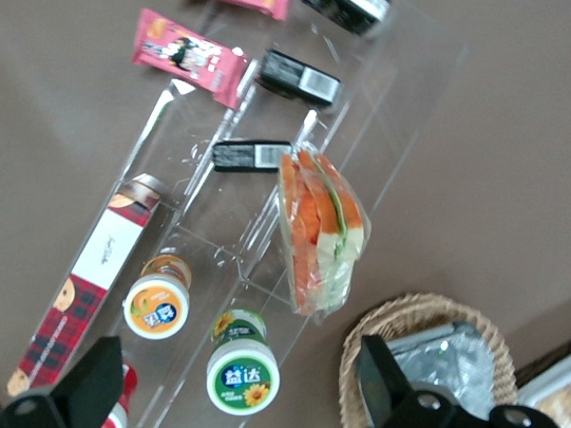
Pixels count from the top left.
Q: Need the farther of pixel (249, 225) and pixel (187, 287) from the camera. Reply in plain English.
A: As for pixel (249, 225) and pixel (187, 287), the farther away is pixel (249, 225).
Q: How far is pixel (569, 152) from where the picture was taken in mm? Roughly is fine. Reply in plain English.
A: The camera depth at pixel (569, 152) is 569mm.
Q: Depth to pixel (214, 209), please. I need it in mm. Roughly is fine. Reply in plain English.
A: The z-distance from the camera to pixel (214, 209) is 513mm.
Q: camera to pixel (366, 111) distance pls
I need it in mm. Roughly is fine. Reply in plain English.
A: The z-distance from the camera to pixel (366, 111) is 518mm.
